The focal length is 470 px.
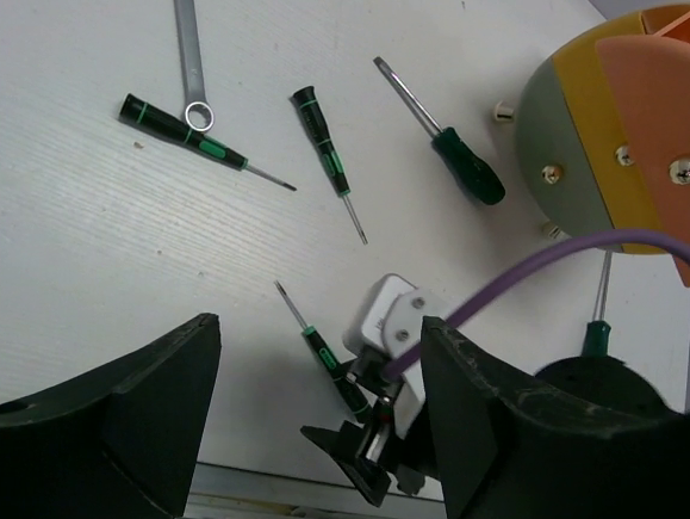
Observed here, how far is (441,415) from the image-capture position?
0.386 feet

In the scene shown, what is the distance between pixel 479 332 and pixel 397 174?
191 millimetres

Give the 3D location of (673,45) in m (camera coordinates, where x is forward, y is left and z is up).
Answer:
(0.321, -0.222, 0.144)

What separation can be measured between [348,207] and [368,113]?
97mm

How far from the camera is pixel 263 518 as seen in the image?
1.193ft

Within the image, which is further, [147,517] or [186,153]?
[186,153]

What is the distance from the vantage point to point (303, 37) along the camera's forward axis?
1.398 feet

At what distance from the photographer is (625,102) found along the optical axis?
1.172 ft

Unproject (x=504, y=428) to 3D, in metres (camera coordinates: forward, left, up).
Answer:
(0.074, -0.025, -0.027)

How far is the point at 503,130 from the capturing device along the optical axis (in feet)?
1.827

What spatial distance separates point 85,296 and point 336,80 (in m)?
0.286

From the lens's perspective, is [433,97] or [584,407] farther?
[433,97]

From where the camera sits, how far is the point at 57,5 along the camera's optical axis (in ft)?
1.059

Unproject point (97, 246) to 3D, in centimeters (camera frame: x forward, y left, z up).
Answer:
(32.1, 17.3, 0.9)

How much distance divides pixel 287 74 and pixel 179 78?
96 millimetres

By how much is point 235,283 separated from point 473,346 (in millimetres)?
283

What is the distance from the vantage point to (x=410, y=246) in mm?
468

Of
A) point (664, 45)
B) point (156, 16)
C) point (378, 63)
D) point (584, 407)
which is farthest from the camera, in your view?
point (378, 63)

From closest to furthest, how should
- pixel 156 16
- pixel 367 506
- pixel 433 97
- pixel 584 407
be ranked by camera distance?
pixel 584 407
pixel 156 16
pixel 367 506
pixel 433 97

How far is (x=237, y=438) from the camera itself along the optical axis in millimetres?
358

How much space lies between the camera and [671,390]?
708mm

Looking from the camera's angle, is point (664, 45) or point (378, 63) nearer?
point (664, 45)

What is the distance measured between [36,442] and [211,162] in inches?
13.12
